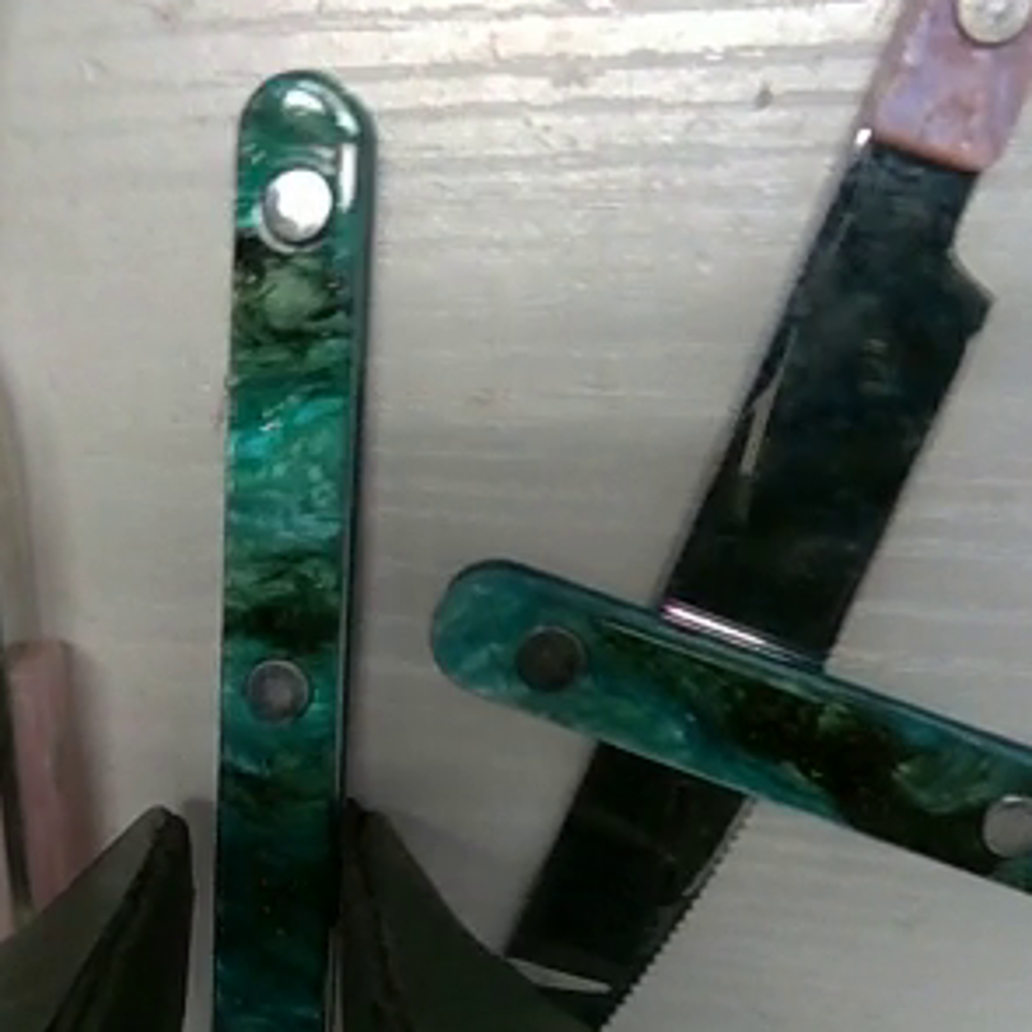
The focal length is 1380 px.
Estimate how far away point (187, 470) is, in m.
0.141
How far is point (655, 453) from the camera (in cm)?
13.3
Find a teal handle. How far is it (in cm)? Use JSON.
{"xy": [690, 694], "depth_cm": 13.2}
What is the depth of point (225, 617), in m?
0.137
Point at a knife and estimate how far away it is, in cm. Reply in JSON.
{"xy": [876, 327], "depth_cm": 12.4}
